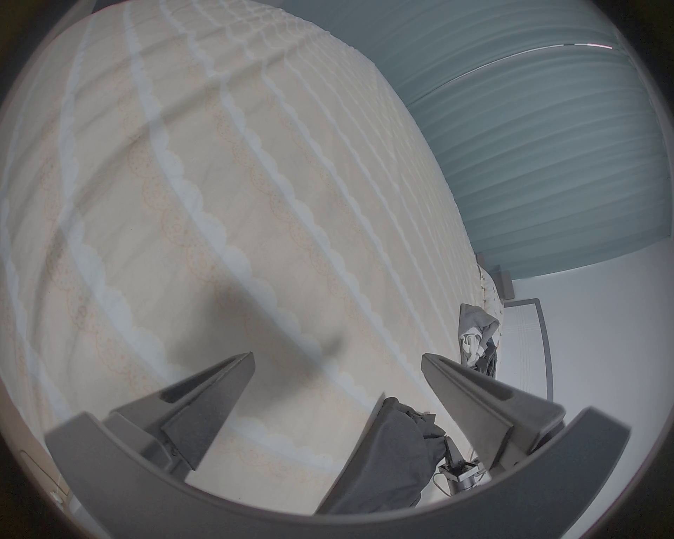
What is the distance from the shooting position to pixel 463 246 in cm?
78.4

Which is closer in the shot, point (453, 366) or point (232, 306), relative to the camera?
point (453, 366)

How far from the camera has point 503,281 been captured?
4.173 feet

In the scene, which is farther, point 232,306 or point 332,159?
point 332,159

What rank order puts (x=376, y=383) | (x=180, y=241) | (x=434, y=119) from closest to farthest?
(x=180, y=241), (x=376, y=383), (x=434, y=119)

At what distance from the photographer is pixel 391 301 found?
0.758ft

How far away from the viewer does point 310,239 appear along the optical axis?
163 mm

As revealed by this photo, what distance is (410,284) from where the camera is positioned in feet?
0.912

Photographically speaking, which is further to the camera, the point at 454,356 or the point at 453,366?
the point at 454,356

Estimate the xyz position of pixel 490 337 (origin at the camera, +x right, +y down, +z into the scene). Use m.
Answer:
(0.478, 0.211, 0.435)

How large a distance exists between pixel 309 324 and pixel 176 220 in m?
0.123

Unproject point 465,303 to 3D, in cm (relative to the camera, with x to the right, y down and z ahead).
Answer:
(48.2, 12.7, 58.0)

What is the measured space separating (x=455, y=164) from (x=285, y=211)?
1462 millimetres

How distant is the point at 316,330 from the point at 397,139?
51.6 cm

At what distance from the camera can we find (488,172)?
95.8 cm

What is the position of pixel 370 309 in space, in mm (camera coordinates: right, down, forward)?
(39, 45, 199)

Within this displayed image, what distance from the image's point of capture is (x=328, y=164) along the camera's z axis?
0.651ft

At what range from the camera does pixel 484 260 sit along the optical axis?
1.381 m

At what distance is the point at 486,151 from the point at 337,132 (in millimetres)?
1367

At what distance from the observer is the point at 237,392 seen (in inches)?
2.80

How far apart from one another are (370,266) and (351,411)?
159 millimetres

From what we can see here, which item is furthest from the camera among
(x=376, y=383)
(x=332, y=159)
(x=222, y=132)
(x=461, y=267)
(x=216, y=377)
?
(x=461, y=267)

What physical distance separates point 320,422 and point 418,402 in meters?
0.211
